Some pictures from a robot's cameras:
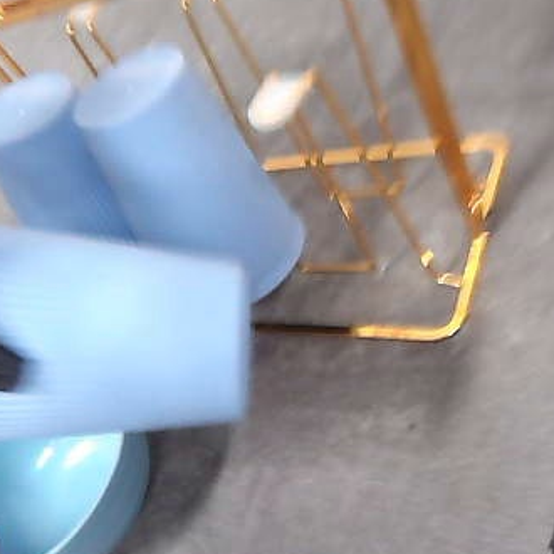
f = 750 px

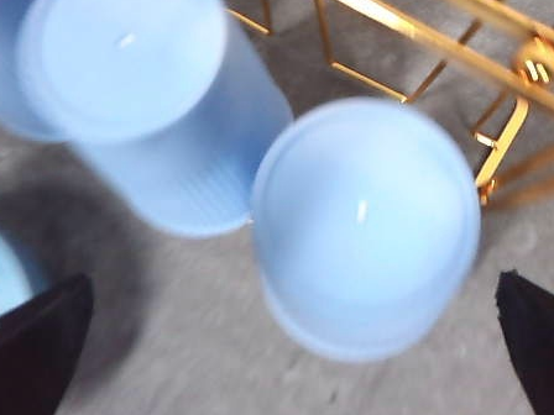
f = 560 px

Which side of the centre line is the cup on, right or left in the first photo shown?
left
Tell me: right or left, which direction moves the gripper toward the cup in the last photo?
right
